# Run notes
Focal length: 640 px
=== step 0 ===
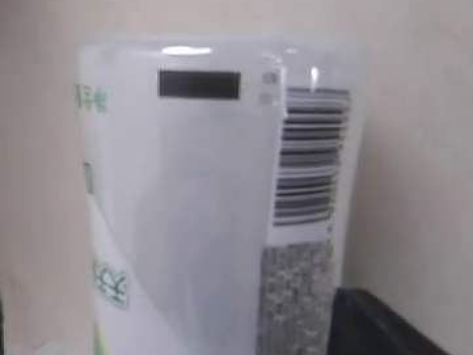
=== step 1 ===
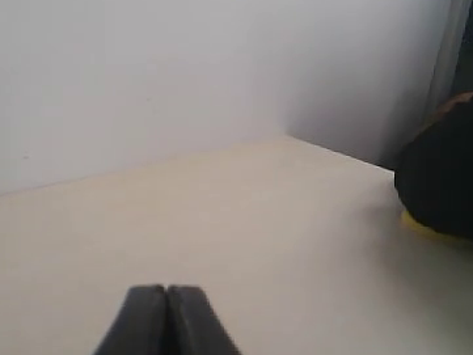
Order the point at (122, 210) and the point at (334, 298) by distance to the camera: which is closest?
The point at (334, 298).
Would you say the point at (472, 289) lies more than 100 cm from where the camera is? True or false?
False.
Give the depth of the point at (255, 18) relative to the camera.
About 101 cm.
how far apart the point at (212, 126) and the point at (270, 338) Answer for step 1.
About 53 cm.
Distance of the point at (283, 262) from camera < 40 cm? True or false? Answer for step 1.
False.
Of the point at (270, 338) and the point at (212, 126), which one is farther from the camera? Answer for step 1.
The point at (212, 126).
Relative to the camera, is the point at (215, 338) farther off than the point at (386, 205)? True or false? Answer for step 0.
False.
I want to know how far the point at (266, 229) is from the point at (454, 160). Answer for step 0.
About 7 cm.
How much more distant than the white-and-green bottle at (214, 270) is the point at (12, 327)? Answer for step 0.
About 8 cm.
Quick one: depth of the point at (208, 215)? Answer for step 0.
About 12 cm.
